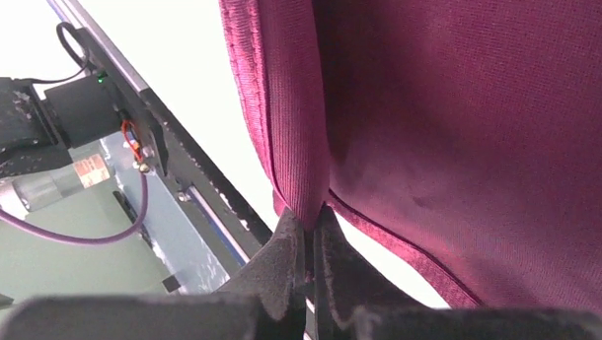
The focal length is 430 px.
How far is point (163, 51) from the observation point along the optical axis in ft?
0.96

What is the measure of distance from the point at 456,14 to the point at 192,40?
0.18 m

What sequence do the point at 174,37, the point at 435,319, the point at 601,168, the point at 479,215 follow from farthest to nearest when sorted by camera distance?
the point at 174,37 → the point at 479,215 → the point at 601,168 → the point at 435,319

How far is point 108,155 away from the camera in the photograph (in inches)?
32.09

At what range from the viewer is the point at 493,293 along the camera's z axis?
12.7cm

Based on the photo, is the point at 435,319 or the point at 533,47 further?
the point at 533,47

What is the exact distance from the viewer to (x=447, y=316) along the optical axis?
3.2 cm

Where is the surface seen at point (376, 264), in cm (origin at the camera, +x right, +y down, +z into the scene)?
(3.2, 4.0, 17.9)

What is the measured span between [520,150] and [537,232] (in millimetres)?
23

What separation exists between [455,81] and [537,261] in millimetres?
51

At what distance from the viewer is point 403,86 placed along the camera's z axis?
0.391 feet

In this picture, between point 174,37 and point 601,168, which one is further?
point 174,37

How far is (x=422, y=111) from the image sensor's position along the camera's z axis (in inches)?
4.63

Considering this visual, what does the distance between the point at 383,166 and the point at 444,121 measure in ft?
0.11

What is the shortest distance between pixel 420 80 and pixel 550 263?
0.06 m

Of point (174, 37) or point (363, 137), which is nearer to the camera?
point (363, 137)

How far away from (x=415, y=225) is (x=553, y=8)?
0.270ft

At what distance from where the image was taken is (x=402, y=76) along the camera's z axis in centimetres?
11.8

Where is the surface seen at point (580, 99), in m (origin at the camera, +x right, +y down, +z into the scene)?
(0.055, -0.014, 0.081)

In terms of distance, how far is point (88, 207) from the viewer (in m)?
0.95

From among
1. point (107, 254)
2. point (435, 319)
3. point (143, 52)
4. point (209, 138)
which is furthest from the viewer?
point (107, 254)

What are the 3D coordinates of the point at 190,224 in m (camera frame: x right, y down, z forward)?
(-0.113, 0.056, 0.442)

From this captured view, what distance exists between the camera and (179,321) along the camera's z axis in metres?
0.03
